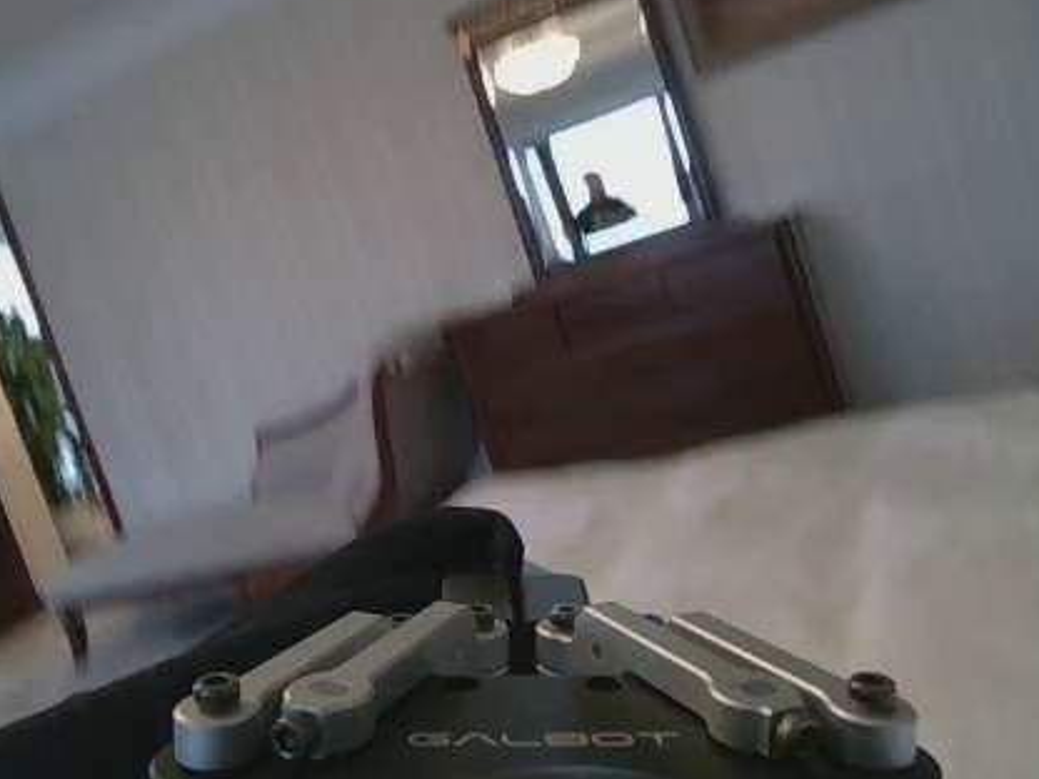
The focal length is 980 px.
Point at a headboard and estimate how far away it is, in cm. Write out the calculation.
Location: (675, 345)
Opposite edges: (473, 400), (812, 306)
Apparent span = √((812 − 473)² + (400 − 306)²) = 352 px
Real span ≈ 110.8 cm
Depth = focal length × real span / apparent span = 980 × 110.8 / 352 = 308.5 cm
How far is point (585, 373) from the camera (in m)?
3.106
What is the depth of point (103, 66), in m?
4.087
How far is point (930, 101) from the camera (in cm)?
301.8
